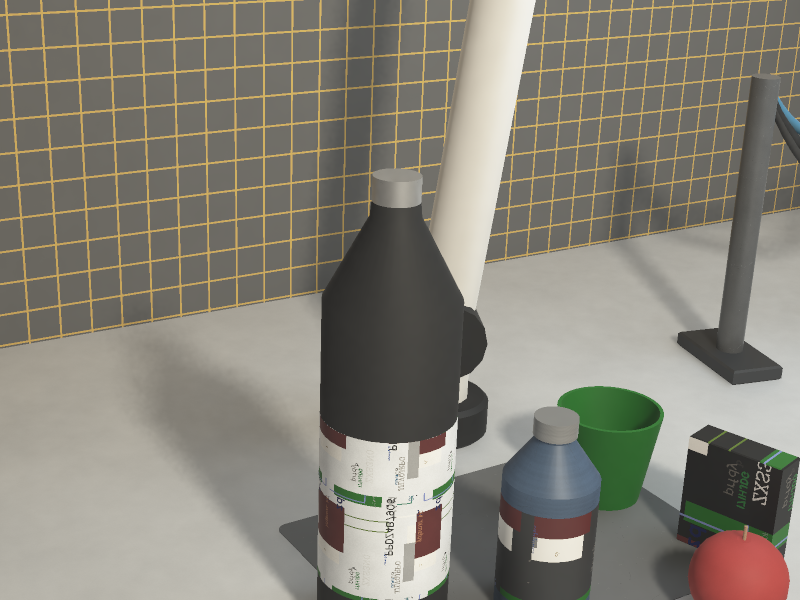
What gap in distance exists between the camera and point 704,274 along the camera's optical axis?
62.17 inches

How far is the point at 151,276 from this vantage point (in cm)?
136.4

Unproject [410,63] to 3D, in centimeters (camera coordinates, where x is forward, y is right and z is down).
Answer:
(144.0, 1.1, -25.5)

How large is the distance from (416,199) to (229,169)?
61.2 cm

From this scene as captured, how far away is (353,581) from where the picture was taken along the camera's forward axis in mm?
851

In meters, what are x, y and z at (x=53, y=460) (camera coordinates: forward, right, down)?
(1.098, -0.285, 0.132)

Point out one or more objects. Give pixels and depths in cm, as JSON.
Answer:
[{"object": "box", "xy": [736, 488], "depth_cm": 96.7}, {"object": "bottle", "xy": [388, 406], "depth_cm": 80.2}]

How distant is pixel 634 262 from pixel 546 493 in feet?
2.579

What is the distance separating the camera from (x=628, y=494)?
1049 millimetres

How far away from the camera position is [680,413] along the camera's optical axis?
4.013ft

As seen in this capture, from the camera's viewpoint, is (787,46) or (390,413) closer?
(390,413)

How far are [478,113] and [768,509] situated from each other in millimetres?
371

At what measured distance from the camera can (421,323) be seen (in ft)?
2.579

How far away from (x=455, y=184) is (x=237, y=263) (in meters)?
0.404

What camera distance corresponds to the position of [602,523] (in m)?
1.034

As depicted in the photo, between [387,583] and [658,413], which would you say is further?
[658,413]

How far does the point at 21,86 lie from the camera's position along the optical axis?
1231 millimetres
